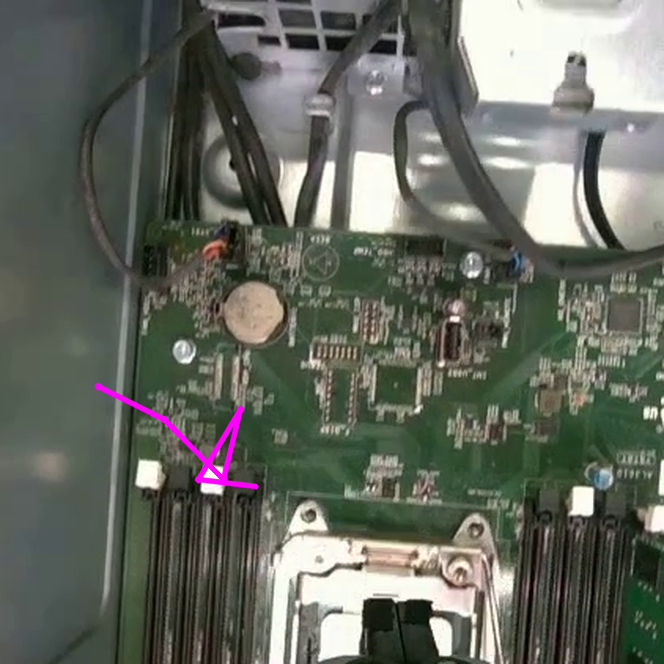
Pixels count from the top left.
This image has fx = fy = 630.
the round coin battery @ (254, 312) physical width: 2.1 centimetres
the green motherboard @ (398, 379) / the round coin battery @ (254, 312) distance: 5.3 centimetres
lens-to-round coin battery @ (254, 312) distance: 20.4 centimetres
